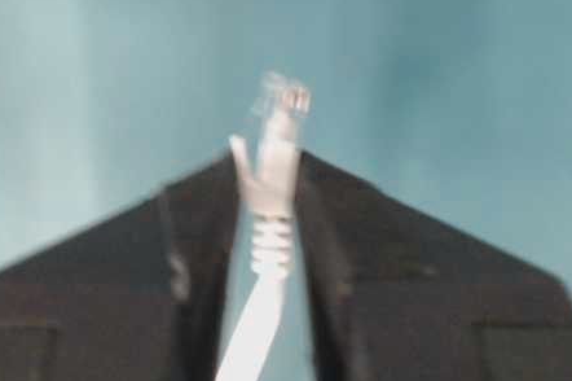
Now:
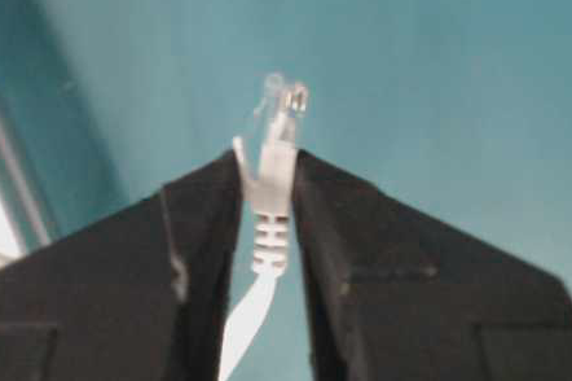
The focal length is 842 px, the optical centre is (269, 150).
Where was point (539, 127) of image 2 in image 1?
out of view
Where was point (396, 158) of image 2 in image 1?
out of view
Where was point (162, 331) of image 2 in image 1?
on the gripper
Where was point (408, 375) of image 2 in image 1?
on the gripper
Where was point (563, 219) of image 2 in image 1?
out of view
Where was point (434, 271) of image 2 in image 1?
on the gripper
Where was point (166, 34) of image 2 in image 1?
out of view
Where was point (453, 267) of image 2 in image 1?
on the gripper
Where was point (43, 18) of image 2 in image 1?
out of view
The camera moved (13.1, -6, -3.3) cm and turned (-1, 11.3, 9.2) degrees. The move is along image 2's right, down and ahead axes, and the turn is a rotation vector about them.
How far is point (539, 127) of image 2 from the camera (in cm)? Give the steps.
In image 1: out of view, so can't triangulate
Depth: about 23.0 cm
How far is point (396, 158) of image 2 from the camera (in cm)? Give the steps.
In image 1: out of view, so can't triangulate
Depth: about 23.0 cm
